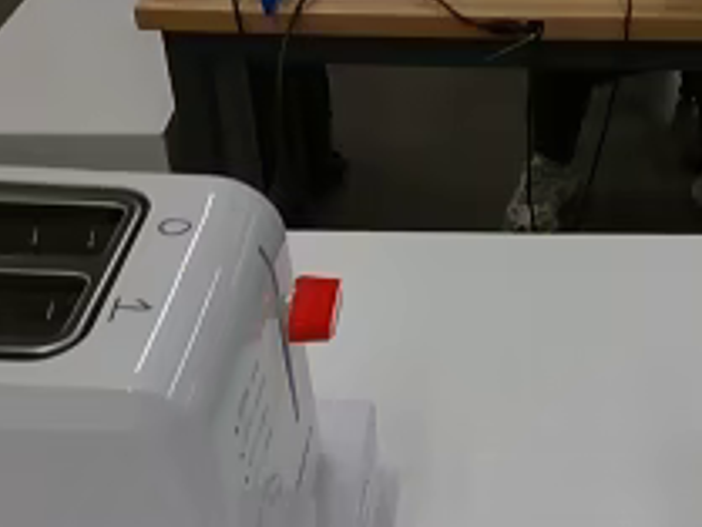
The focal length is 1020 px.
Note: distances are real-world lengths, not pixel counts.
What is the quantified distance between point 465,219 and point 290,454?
5.802ft

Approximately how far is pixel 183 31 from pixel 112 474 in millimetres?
1029

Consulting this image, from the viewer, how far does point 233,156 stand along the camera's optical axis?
4.943 feet

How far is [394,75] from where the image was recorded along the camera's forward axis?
2.73 metres

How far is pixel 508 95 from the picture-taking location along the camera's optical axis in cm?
262.8

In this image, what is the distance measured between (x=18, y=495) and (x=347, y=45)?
99.1cm

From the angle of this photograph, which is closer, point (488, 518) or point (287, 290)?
point (287, 290)

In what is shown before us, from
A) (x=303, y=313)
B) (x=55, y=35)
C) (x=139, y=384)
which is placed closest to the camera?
(x=139, y=384)

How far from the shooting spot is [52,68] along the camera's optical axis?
1.64 m

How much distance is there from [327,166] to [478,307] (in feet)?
5.24

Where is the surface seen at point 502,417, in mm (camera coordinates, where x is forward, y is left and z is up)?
(647, -97, -99)

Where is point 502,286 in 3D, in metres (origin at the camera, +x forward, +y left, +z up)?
(0.749, -0.111, -0.017)

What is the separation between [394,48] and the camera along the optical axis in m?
1.29

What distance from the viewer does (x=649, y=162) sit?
2.27m

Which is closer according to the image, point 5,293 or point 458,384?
point 5,293

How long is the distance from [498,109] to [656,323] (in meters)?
1.92

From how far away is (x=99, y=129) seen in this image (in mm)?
1486

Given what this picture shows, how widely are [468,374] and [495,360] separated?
0.075 feet

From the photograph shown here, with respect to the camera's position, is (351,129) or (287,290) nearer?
(287,290)

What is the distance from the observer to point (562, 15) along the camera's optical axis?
1.22m

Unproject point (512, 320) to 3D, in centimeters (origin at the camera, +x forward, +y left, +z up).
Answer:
(72.0, -11.5, -4.1)

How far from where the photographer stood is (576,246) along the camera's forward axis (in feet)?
2.57

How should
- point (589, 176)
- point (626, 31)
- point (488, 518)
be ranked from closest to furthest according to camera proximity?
point (488, 518), point (626, 31), point (589, 176)
